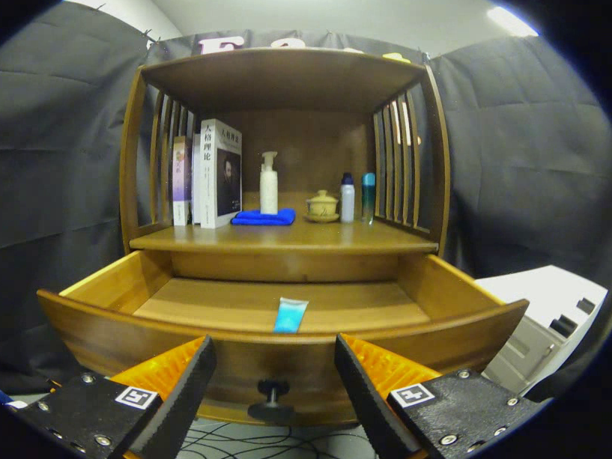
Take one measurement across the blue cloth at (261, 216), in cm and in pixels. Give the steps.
True span: about 13.8 cm
Opposite edges: (235, 216), (294, 216)
Span in pixels = 294 - 235 = 59 px
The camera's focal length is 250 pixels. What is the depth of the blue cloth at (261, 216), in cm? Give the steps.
Distance = focal length * true span / span in pixels = 250 * 13.8 / 59 = 58.5 cm
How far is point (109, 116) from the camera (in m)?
0.788
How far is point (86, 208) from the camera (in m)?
0.757
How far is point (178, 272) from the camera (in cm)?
48.6
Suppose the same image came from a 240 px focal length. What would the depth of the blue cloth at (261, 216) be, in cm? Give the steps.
Distance = focal length * true span / span in pixels = 240 * 13.8 / 59 = 56.1 cm
